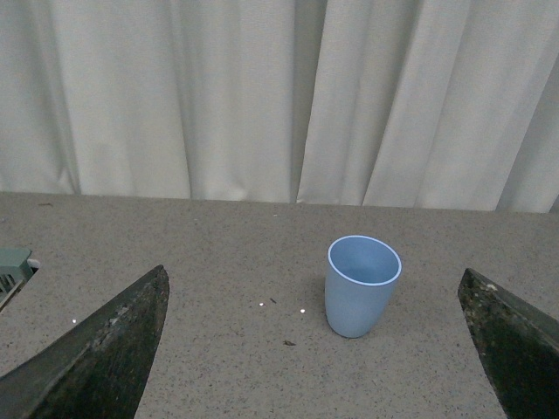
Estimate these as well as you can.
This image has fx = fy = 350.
[INFO] blue cup (x, y): (361, 285)
[INFO] spatial distance the point at (522, 290) to the point at (181, 49): 61.5 centimeters.
[INFO] spatial distance the point at (6, 258) to the point at (355, 165): 53.2 centimeters.
